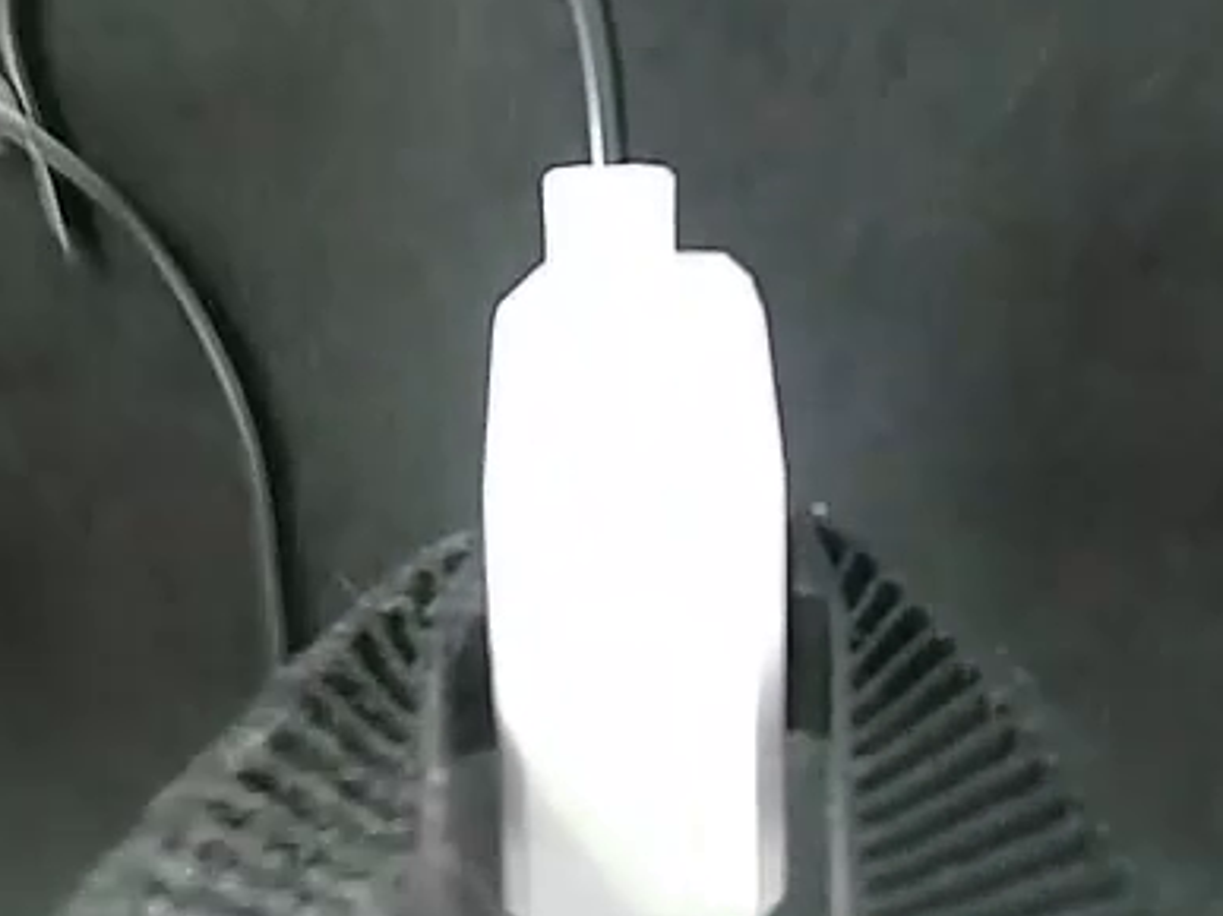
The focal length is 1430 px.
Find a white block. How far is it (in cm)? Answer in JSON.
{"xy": [636, 592], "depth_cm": 11.5}
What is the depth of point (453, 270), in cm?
19.9
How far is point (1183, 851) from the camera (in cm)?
17.3
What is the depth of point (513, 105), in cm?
19.9
